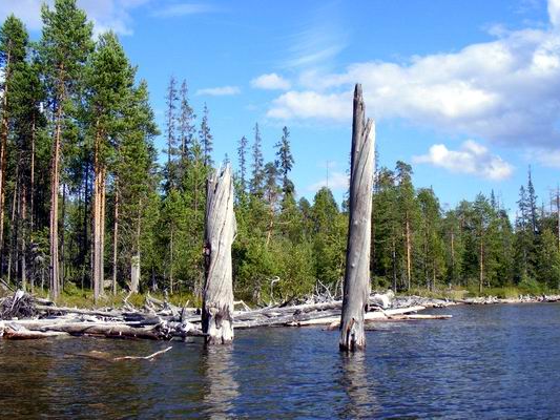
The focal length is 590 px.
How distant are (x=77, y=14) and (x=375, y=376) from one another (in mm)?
31228

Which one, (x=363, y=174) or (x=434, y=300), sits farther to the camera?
(x=434, y=300)

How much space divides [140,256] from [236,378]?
4096 centimetres

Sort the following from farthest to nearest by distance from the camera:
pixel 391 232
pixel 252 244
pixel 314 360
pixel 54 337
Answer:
pixel 391 232, pixel 252 244, pixel 54 337, pixel 314 360

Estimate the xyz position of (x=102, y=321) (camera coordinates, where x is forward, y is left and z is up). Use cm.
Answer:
(2378, 712, -449)

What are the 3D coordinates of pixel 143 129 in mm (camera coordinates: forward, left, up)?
(53406, 12299, 7236)

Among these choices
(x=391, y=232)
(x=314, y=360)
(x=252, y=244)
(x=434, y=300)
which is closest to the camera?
(x=314, y=360)

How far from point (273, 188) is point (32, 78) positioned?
109 feet

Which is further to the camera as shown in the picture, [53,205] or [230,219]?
[53,205]

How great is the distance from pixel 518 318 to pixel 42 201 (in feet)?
144

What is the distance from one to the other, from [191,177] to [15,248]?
17.2 meters

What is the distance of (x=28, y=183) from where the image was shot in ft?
179

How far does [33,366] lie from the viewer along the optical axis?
51.5ft

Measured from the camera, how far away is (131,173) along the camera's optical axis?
44908mm

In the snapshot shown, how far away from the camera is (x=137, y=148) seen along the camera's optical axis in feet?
149

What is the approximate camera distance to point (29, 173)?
53504 millimetres

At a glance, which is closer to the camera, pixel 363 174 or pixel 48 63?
pixel 363 174

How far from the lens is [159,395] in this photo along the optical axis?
12306mm

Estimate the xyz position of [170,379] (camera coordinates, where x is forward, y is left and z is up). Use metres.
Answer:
(14.20, 2.62, -4.06)

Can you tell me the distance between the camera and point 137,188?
45.9 m

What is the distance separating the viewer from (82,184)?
57637 millimetres

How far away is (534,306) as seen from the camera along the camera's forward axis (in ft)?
202

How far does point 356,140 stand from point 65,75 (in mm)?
25134
